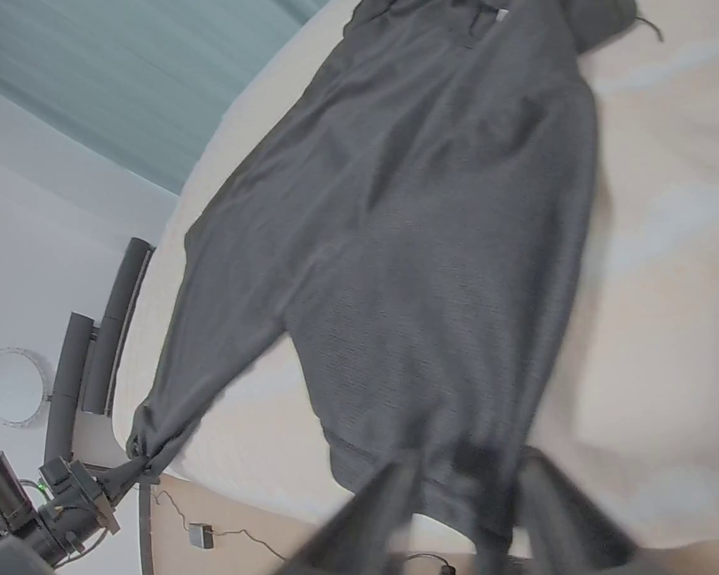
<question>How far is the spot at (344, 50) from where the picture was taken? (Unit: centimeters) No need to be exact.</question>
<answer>32 cm.</answer>
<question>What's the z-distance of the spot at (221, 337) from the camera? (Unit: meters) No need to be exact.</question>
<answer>0.28 m.</answer>
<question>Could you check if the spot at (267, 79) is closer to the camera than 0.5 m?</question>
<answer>No.</answer>
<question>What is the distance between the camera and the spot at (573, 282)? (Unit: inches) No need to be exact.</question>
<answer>3 in.</answer>
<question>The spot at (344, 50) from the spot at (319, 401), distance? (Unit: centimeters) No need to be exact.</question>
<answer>35 cm.</answer>
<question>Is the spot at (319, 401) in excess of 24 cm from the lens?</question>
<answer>No.</answer>
